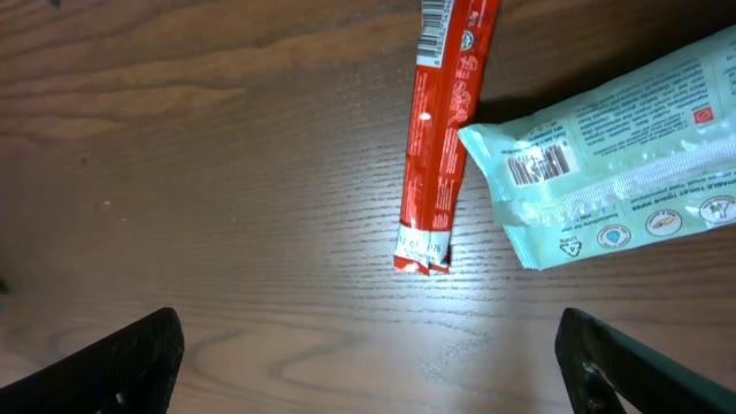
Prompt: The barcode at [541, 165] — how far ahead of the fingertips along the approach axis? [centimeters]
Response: 8.0

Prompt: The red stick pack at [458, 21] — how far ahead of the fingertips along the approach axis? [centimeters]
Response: 10.3

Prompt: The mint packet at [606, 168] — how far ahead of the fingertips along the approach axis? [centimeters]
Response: 7.3

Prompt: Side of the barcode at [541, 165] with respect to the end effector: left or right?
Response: right

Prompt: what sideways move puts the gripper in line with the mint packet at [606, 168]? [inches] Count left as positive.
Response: -3.9

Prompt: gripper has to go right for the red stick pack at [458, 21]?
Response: yes

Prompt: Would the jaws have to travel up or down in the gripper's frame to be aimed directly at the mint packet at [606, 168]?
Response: up

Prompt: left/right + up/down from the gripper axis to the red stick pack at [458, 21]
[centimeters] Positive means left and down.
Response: (-3.9, -7.7)

